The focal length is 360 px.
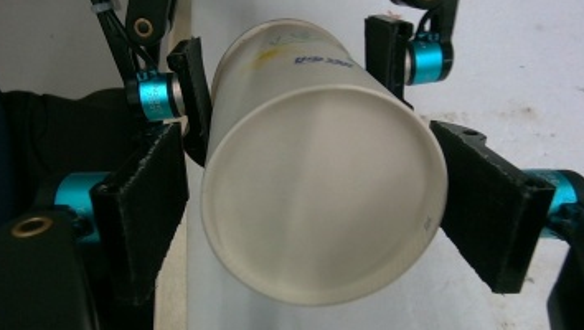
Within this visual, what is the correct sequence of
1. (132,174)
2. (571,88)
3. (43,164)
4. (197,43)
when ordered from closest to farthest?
(132,174), (197,43), (571,88), (43,164)

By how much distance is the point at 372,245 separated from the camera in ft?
0.279

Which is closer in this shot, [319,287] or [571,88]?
[319,287]

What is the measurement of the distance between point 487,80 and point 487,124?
38 millimetres

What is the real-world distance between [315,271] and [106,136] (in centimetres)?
28.7

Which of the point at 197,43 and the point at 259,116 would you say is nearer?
the point at 259,116

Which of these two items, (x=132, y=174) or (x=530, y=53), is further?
(x=530, y=53)

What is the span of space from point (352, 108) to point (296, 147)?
14 millimetres

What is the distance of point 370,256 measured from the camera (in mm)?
86

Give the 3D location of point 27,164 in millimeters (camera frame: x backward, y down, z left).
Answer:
(-287, -1, 221)

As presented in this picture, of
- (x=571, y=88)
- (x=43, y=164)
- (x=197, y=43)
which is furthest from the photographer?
(x=43, y=164)

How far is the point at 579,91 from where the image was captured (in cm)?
24.3

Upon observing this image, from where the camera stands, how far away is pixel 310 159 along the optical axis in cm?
7.7

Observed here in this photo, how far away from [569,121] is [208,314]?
241 millimetres

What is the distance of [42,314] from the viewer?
0.046m

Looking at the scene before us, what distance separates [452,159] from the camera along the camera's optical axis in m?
0.085

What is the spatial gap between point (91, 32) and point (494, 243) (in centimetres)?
119.5

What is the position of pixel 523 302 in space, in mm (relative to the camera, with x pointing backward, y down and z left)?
(-174, 65, -110)

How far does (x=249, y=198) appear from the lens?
3.11 inches

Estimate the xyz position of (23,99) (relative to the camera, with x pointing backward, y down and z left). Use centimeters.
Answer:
(-32.4, -6.1, 25.3)

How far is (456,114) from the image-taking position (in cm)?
22.5

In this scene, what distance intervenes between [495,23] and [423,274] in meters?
0.201

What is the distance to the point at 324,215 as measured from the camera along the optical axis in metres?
0.083
